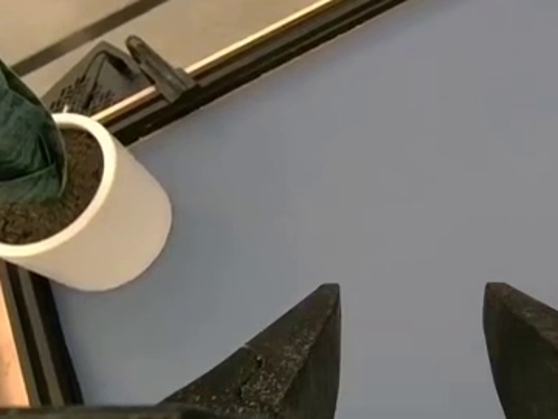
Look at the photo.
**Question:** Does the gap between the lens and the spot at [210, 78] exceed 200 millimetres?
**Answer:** Yes.

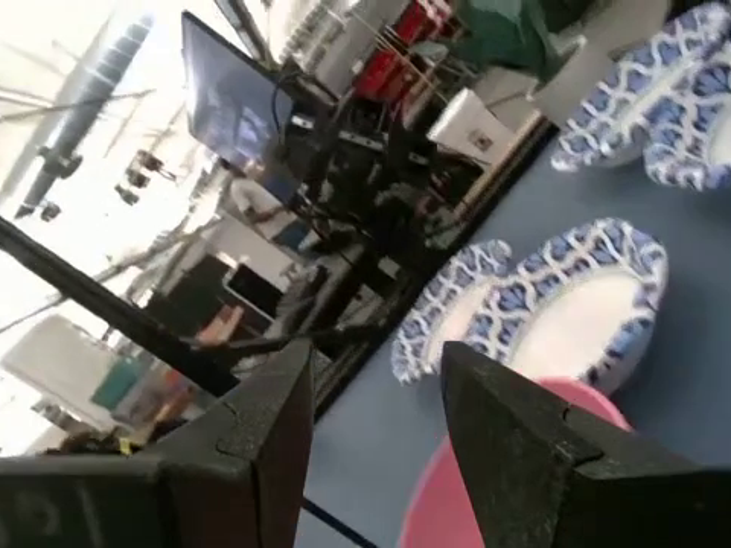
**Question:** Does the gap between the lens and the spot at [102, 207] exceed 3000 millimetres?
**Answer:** Yes.

